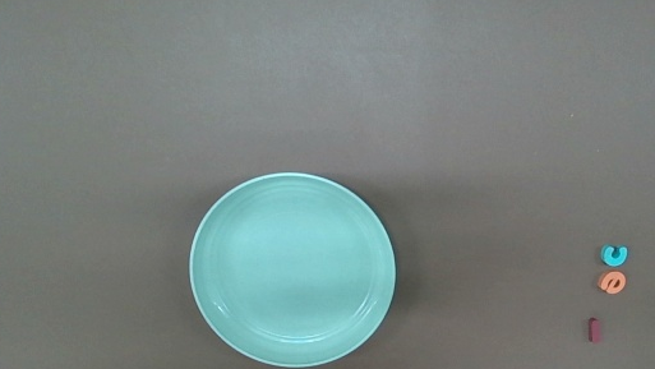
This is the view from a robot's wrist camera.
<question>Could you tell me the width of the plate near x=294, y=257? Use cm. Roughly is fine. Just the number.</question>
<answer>20</answer>
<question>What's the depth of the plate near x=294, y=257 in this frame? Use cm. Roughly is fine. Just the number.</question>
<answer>50</answer>
